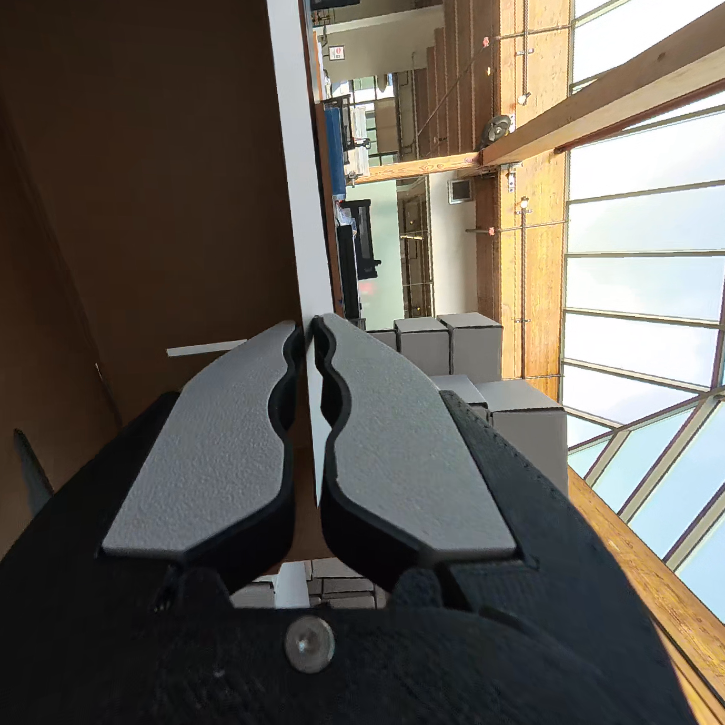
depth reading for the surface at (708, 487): 540 centimeters.
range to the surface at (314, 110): 135 centimeters.
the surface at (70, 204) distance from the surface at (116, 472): 12 centimeters.
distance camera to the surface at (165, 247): 15 centimeters.
